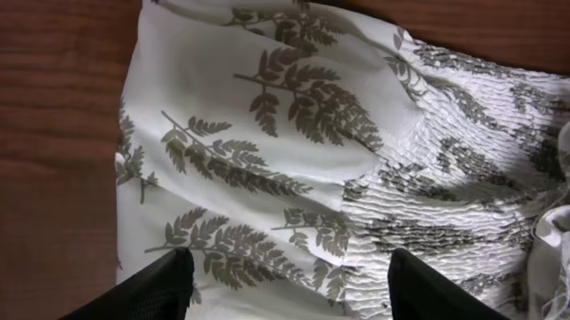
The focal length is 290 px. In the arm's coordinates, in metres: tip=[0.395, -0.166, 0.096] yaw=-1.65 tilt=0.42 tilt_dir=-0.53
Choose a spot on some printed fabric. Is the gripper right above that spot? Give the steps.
Printed fabric: at (294, 133)
Where the gripper would land: (260, 205)
Offset right in the image: about 0.017 m
Offset up in the image: about 0.042 m
Image right, in the arm's axes = (cos(yaw), sin(yaw)) = (cos(-1.65), sin(-1.65)) = (-0.079, -0.997)
Image up, in the arm's axes = (-sin(yaw), cos(yaw)) = (0.997, -0.079)
Move = offset right * image right + offset up * image up = 0.017 * (-0.079, -0.997) + 0.042 * (0.997, -0.079) = (0.041, -0.020) m
New position = tip + move = (0.395, -0.166) + (0.041, -0.020) = (0.436, -0.186) m
Length of the move = sqrt(0.041^2 + (-0.020)^2) = 0.046 m
Lined up (within 0.02 m)? 0.046 >= 0.02, so no
